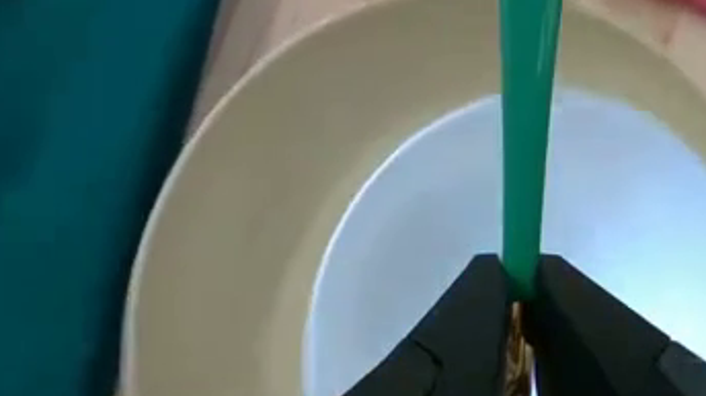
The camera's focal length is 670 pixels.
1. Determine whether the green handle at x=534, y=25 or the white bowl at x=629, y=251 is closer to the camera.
The green handle
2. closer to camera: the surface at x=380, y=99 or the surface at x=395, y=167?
The surface at x=395, y=167
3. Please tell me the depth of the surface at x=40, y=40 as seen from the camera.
About 0.244 m
